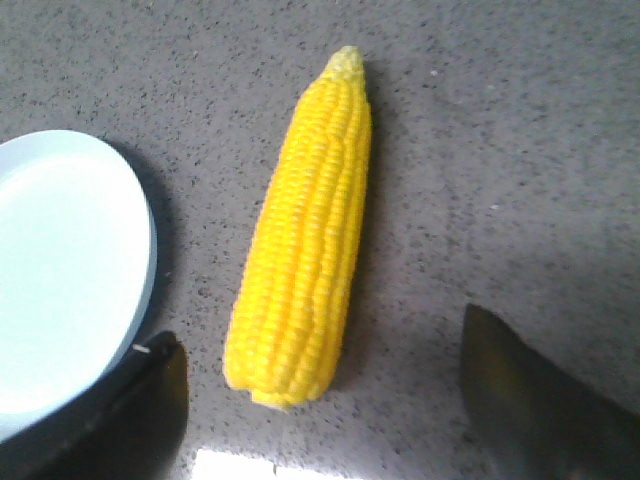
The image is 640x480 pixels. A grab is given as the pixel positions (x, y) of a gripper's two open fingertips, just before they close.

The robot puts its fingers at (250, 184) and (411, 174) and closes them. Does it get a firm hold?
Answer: Yes

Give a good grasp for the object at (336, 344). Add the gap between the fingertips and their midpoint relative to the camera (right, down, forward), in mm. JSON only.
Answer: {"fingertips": [[244, 239], [395, 232]], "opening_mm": 78, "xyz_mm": [0, 4, 244]}

